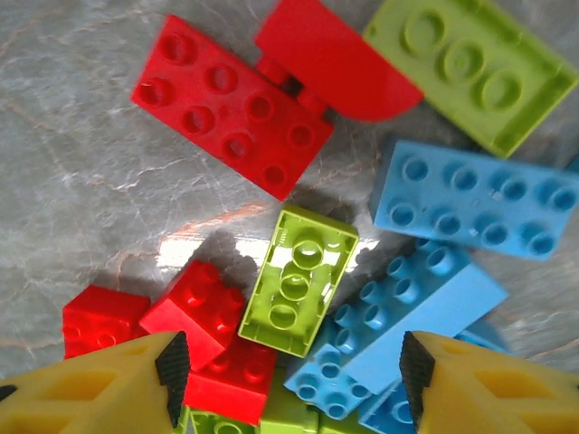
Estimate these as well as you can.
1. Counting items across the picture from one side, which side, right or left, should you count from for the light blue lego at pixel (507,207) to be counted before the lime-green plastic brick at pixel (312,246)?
right
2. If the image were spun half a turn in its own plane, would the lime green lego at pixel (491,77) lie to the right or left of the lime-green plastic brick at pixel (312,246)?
left
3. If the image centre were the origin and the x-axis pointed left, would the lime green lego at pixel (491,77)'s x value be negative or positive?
negative
